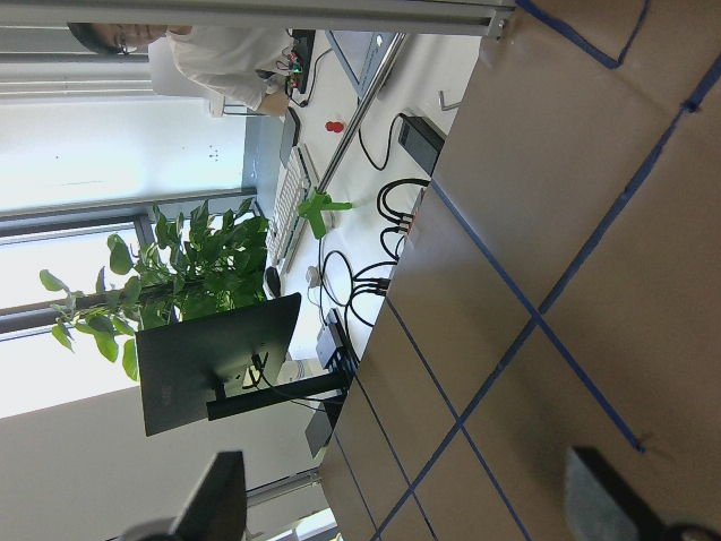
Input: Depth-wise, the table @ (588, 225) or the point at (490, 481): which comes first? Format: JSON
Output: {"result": "table @ (588, 225)"}
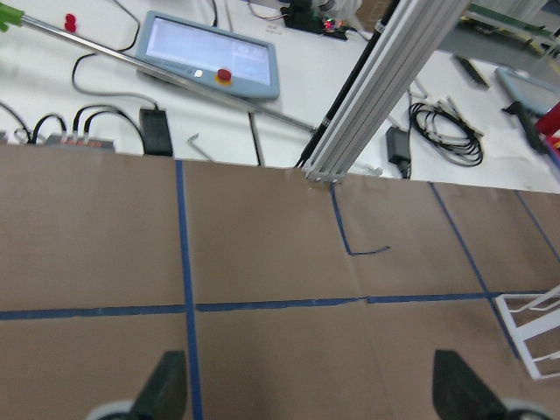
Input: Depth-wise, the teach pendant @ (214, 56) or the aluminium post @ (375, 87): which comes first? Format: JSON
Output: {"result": "aluminium post"}
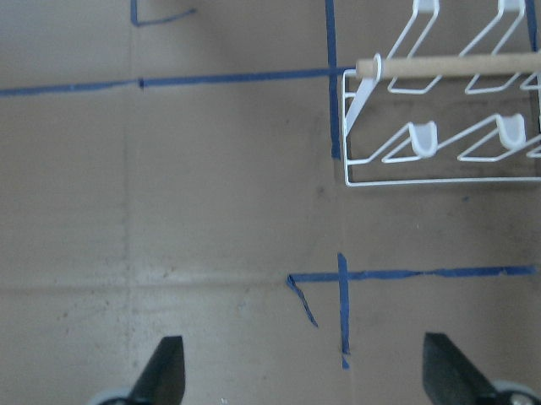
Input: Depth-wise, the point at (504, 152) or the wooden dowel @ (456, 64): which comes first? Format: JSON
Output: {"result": "wooden dowel @ (456, 64)"}
